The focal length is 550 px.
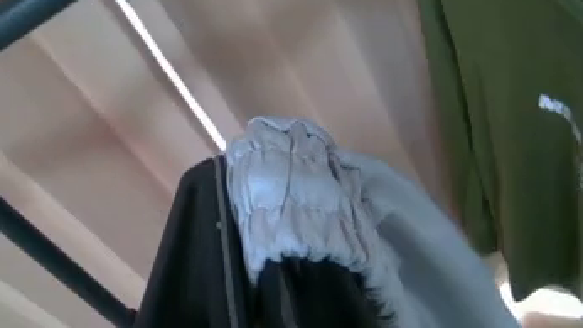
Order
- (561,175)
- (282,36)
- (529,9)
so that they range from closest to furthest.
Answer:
(529,9) → (561,175) → (282,36)

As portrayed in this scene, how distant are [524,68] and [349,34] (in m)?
0.27

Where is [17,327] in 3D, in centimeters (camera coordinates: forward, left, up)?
(87.2, 47.7, -28.5)

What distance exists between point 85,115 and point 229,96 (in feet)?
0.62

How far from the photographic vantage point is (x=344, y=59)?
69.3 centimetres

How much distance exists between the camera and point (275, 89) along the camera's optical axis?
2.295ft

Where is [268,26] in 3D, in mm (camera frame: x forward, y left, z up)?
(644, 30, 158)

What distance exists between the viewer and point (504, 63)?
447 millimetres

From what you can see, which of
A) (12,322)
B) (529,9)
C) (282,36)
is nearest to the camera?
(529,9)

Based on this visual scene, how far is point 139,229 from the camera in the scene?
78.6 centimetres

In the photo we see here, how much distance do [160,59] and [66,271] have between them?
28.1 centimetres

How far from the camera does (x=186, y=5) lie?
1.892ft

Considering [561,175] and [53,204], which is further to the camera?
[53,204]

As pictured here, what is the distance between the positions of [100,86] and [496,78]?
1.387ft

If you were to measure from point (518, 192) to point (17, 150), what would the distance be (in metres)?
0.54

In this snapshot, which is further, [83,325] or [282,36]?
[83,325]

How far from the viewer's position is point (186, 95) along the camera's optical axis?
627mm

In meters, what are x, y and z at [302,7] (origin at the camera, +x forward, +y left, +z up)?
(0.637, -0.008, 0.175)

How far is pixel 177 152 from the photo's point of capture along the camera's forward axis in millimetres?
706

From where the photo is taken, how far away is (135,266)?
0.81m

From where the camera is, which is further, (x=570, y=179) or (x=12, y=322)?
(x=12, y=322)

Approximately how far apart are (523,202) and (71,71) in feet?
1.65

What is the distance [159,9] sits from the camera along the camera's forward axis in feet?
1.82
